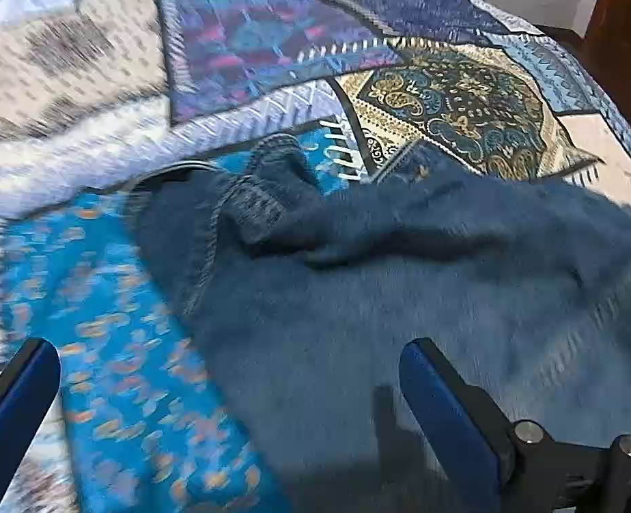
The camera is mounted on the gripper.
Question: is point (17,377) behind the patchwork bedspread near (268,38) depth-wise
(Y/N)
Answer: N.

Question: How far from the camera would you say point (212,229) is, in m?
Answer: Its depth is about 0.203 meters.

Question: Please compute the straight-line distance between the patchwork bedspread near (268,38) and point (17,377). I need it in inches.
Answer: 15.1 inches

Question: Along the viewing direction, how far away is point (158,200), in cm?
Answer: I'd say 21.6 centimeters.

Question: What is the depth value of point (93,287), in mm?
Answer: It's roughly 243 millimeters from the lens.

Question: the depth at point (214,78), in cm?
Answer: Close to 34.3 centimeters.

